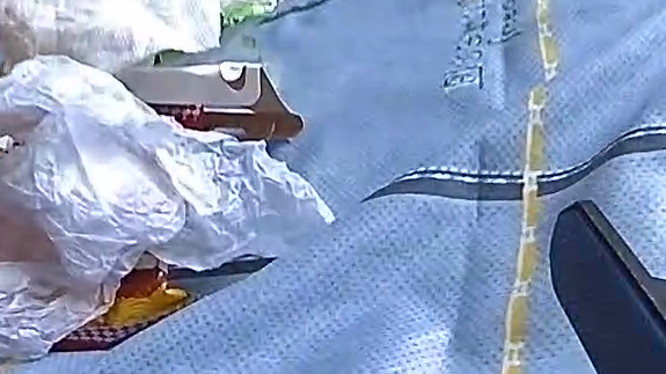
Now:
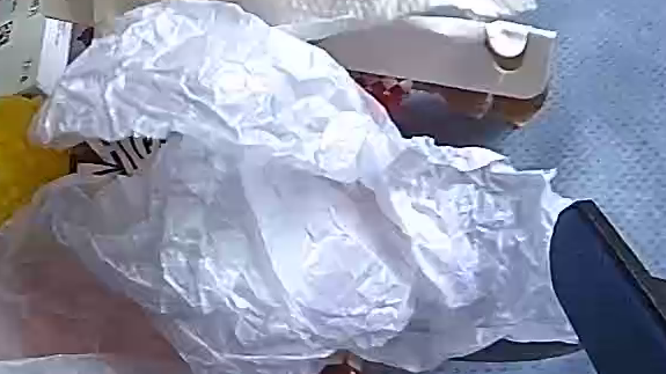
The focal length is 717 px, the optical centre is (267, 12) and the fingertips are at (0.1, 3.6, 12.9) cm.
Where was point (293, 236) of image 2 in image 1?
[101, 166]
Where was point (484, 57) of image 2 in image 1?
[222, 84]
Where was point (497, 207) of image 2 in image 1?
[230, 164]
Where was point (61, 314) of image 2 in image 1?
out of view
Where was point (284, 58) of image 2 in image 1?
[89, 77]
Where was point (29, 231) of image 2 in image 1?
out of view
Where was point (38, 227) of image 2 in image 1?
out of view
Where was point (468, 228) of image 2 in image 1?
[212, 175]
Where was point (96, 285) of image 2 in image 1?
[8, 220]
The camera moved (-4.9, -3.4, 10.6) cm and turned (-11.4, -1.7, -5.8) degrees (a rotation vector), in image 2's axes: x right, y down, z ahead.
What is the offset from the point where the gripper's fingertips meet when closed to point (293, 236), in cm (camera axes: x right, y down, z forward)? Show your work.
Match in image 1: (101, 166)
Lens distortion: small
Corrected for the turn = (101, 166) rotated by (11.4, 1.7, 5.8) degrees = (119, 5)
Disparity in y = 5 - 236 = -231 px
Pixels from centre = 5 - 12 = -7 px
Depth = (focal length × move down - pixels from centre × move ahead) / disparity = (717 × (-3.4) - (-7) × 10.6) / (-231) = (-2437.8 - (-74.2)) / (-231) = -2363.6 / (-231) = 10.2 cm
Right of the camera = (x - centre x) × depth / focal length = (293 - 267) × 10.2 / 717 = 0.4 cm
Down from the camera = (y - centre y) × depth / focal length = (236 - 12) × 10.2 / 717 = 3.2 cm
Offset = (right, down, depth) - fingertips = (0.4, 3.2, 10.2) - (0.1, 3.6, 12.9) = (0.3, -0.4, -2.7) cm
Between the fingers? yes
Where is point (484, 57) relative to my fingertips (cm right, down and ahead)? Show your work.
Match in image 1: (222, 84)
Lens distortion: small
Corrected for the turn = (222, 84) rotated by (11.4, 1.7, 5.8) degrees = (244, -63)
Disparity in x = 244 - 484 = -240 px
Pixels from centre = 244 - 267 = -23 px
Depth = (focal length × move right - pixels from centre × move ahead) / disparity = (717 × (-4.9) - (-23) × 10.6) / (-240) = (-3513.3 - (-243.8)) / (-240) = -3269.5 / (-240) = 13.6 cm
Right of the camera ≈ 4.3 cm
Down from the camera ≈ 0.9 cm
Offset = (right, down, depth) - fingertips = (4.3, 0.9, 13.6) - (0.1, 3.6, 12.9) = (4.2, -2.7, 0.7) cm
Between the fingers? no
